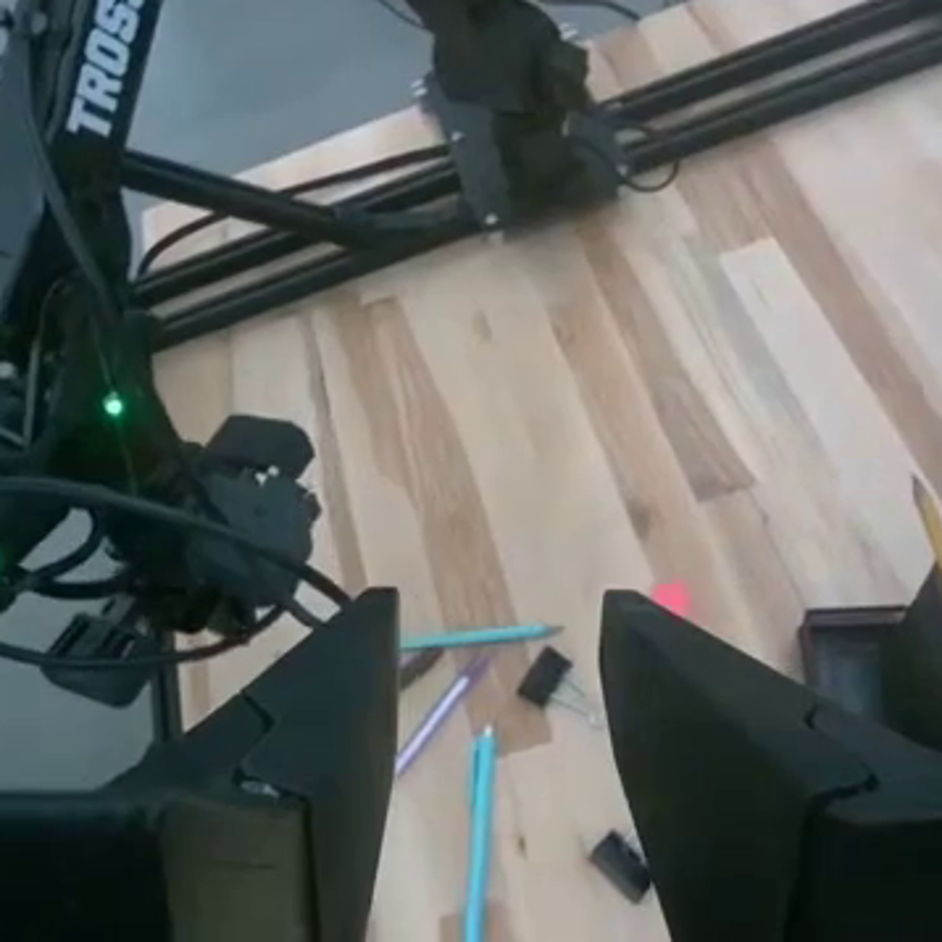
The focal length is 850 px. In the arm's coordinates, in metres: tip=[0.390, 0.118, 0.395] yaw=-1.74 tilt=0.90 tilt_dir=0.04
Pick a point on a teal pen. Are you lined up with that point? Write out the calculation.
Teal pen: at (485, 740)
Where the gripper would land if lowered vertically: (632, 873)
Gap right in the image ≈ -0.077 m
Gap up in the image ≈ 0.073 m
Image right, in the arm's axes = (cos(yaw), sin(yaw)) = (cos(-1.74), sin(-1.74)) = (-0.168, -0.986)
Image up, in the arm's axes = (-sin(yaw), cos(yaw)) = (0.986, -0.168)
Move = gap right × image right + gap up × image up = -0.077 × (-0.168, -0.986) + 0.073 × (0.986, -0.168) = (0.085, 0.064) m
New position = tip + move = (0.390, 0.118) + (0.085, 0.064) = (0.475, 0.182) m
Distance to move = √(0.085² + 0.064²) = 0.106 m
Lined up (within 0.02 m)? 0.106 ≥ 0.02, so no
